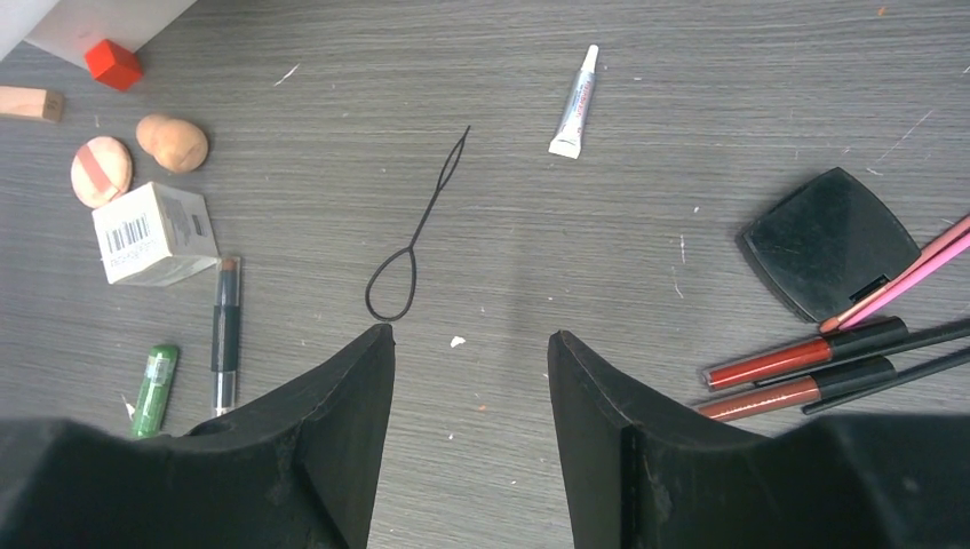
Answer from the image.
**Would a robot that believes the black compact is further left than the white tube in this view be mistaken?
A. no B. yes**
B.

**If the picture were gradually cropped from its right side, which of the black compact or the white tube would survive longer?
A. the black compact B. the white tube**
B.

